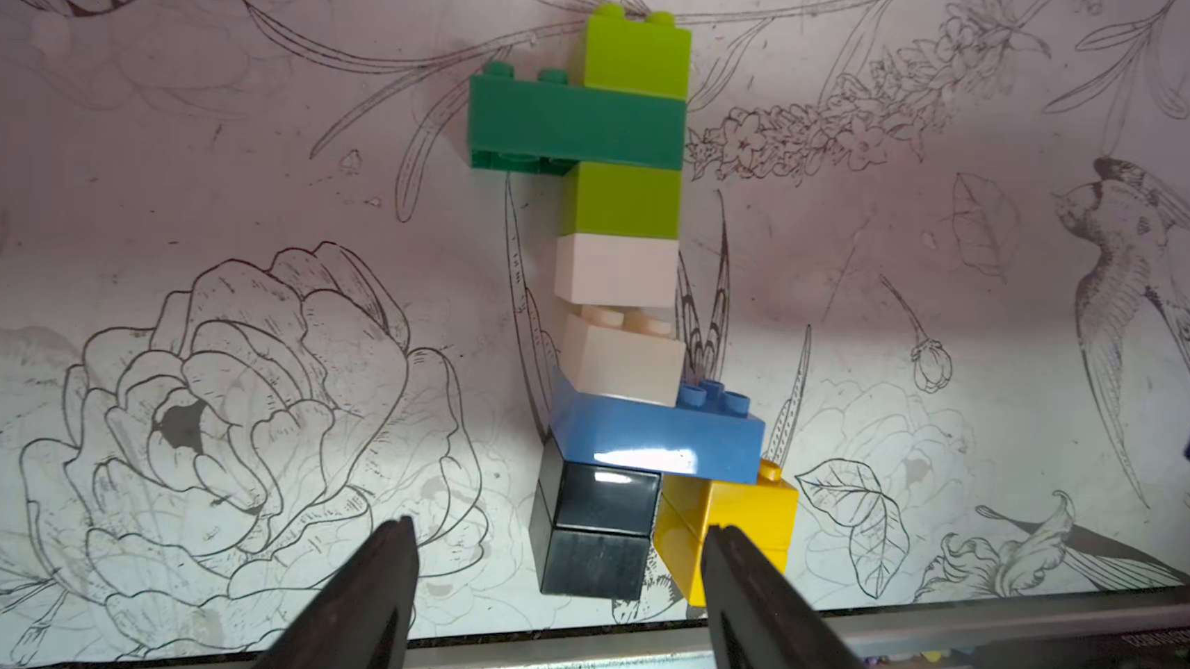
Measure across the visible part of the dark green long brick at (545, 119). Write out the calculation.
Actual size ≈ 6.3 cm
Endpoints: (468, 113), (685, 132)
Size in the image = √((685 − 468)² + (132 − 113)²) = 218 px
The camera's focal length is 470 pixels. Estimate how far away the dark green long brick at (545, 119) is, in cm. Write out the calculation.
Distance = focal length × actual size ÷ size in the image = 470 × 6.3 ÷ 218 = 13.6 cm
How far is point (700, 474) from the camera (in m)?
0.15
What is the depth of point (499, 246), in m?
0.16
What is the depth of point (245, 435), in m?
0.15
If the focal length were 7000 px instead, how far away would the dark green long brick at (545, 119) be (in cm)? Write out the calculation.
Distance = focal length × actual size ÷ size in the image = 7000 × 6.3 ÷ 218 = 202.3 cm
